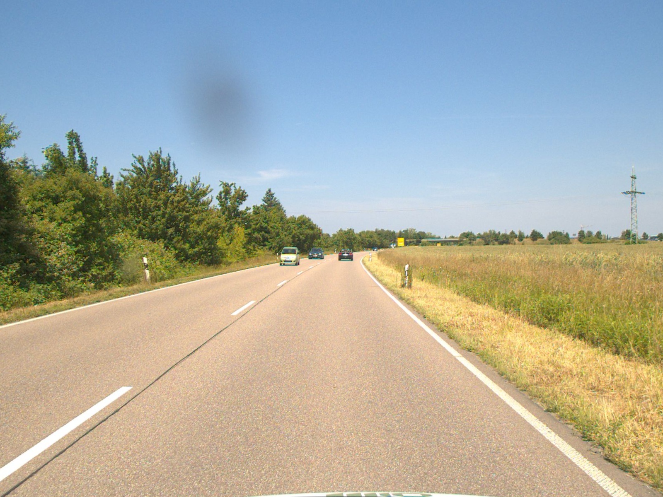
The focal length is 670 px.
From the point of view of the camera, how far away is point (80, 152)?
93.9 feet

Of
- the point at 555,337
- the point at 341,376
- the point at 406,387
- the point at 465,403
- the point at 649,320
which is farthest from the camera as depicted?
the point at 555,337

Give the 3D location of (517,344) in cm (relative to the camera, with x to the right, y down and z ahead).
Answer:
(284, 140, 1020)

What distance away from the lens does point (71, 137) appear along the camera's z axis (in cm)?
2747

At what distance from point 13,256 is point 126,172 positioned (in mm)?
24973

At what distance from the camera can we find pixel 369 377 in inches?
314

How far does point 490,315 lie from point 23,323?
9.98 metres

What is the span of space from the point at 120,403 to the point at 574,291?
10073 mm

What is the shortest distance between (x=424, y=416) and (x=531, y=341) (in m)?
5.72

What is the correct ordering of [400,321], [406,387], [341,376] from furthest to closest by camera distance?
[400,321] → [341,376] → [406,387]

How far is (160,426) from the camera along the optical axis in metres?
5.80

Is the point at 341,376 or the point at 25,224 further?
the point at 25,224

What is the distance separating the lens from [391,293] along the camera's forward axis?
22817mm

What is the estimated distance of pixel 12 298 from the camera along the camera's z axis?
18.1 metres

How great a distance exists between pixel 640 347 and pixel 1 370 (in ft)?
27.8

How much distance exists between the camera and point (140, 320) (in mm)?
14056

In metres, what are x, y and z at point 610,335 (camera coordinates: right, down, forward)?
(4.32, 1.29, 10.29)

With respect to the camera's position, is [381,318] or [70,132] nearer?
[381,318]

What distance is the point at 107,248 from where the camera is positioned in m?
27.6

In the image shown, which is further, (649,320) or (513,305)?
(513,305)

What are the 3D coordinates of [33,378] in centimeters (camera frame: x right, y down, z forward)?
(-343, 143, 779)

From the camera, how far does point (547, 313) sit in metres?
13.3

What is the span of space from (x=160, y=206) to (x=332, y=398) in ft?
126
